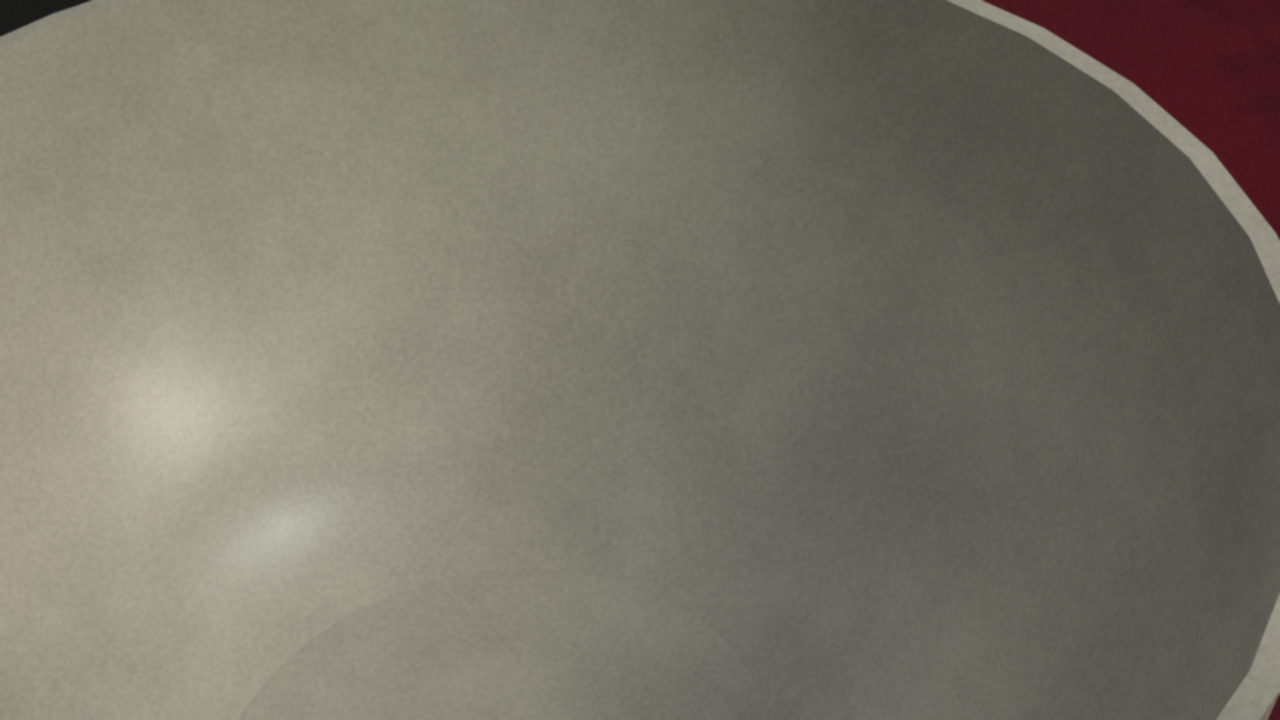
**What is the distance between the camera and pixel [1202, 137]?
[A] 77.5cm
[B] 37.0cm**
B

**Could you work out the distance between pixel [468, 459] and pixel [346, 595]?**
2.8cm

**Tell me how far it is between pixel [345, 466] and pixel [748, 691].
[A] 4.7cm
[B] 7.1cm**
B

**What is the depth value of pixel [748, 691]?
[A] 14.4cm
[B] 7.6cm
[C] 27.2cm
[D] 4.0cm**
C

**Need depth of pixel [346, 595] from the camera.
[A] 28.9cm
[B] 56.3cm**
A

